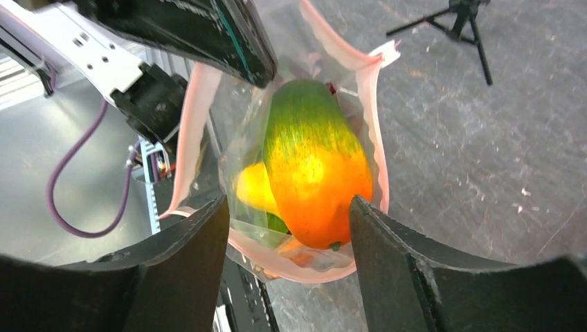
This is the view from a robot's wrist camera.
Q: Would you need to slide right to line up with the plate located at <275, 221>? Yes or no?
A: This image doesn't seem to have a plate in it.
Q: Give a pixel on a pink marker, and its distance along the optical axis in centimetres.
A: I can't see the pink marker here.
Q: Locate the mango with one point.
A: <315, 166>
